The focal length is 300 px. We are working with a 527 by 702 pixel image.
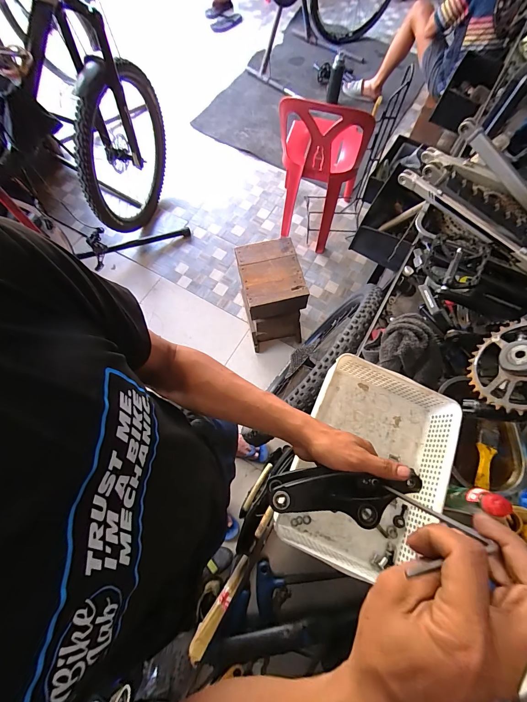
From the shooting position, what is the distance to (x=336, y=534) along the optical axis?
1.771 feet

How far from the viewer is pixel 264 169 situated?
78.80 inches

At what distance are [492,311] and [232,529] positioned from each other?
120.5 centimetres

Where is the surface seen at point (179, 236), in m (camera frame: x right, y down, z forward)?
(-0.491, -0.670, 1.763)

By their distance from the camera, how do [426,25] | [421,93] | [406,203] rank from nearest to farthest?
[406,203]
[426,25]
[421,93]

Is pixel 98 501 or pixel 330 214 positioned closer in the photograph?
pixel 98 501

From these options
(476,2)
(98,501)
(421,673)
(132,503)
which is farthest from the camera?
(476,2)

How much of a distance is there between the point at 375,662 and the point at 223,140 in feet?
8.245

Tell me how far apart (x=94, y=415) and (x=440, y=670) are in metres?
0.262

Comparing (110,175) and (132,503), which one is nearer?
(132,503)

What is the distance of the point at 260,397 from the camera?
0.417 meters

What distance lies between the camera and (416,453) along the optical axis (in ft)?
1.936

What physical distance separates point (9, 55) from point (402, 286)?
1300 mm

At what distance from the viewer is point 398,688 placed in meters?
0.171

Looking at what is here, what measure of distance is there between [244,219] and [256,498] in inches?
61.71

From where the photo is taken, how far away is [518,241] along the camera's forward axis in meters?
0.604

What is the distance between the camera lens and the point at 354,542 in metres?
0.538

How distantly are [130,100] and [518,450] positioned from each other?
2.421m

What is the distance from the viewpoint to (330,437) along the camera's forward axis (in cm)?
37.7

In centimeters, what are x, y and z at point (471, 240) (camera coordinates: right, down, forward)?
(44.1, -23.4, 64.1)

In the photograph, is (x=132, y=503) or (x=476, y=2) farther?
(x=476, y=2)

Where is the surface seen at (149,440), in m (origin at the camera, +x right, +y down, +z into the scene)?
(-0.109, 0.086, 0.289)

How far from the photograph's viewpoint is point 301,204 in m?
1.883
